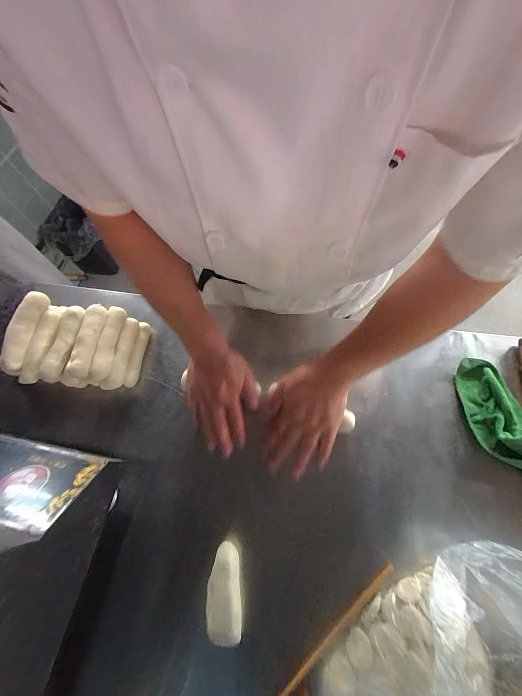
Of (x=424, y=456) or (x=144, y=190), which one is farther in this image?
(x=424, y=456)

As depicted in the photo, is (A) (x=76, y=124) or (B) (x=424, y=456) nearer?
(A) (x=76, y=124)

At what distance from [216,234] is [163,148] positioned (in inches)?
3.31

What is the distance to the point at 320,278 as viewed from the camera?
29.6 centimetres

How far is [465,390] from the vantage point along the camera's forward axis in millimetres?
438

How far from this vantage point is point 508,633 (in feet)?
0.925

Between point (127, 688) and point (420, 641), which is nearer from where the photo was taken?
point (420, 641)

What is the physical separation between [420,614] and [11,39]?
0.638 m

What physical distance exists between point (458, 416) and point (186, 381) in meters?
0.463

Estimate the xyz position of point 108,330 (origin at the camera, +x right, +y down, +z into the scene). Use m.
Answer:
(-0.280, -0.032, 0.476)

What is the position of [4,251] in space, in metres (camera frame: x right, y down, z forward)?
(-0.786, -0.295, 0.793)

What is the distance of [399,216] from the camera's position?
0.213 metres

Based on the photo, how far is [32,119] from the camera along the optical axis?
22.5 cm

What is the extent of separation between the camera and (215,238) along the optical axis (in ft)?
0.917

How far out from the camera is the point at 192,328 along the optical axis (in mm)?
413

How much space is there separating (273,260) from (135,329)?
34.6 cm

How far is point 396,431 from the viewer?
0.434 metres

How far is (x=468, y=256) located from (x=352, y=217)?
11.3 cm

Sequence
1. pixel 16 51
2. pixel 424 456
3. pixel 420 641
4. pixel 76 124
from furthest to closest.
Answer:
1. pixel 424 456
2. pixel 420 641
3. pixel 76 124
4. pixel 16 51

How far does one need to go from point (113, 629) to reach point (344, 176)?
2.419 feet

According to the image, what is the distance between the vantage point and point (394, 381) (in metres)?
0.462

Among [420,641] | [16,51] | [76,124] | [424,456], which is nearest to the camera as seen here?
[16,51]

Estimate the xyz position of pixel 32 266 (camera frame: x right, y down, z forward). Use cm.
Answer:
(-77.1, -27.6, 87.2)
